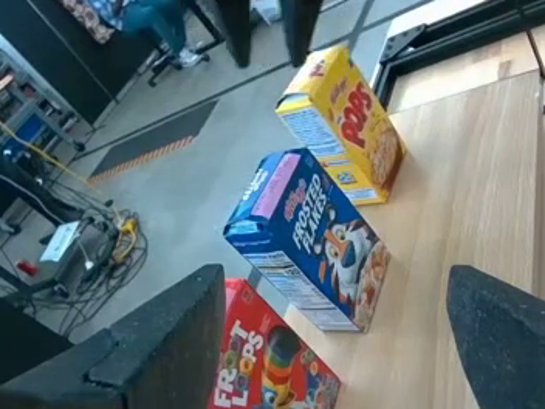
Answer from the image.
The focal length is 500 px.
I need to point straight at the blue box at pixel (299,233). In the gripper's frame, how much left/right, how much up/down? left by 0.006 metres, down by 0.074 metres
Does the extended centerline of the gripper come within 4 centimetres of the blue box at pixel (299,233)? no
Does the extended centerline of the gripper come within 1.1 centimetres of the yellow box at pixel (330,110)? no
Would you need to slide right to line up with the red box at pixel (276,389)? no
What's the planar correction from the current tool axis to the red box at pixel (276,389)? left by 0.020 metres, down by 0.146 metres
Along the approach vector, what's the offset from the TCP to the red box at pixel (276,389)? about 0.136 metres
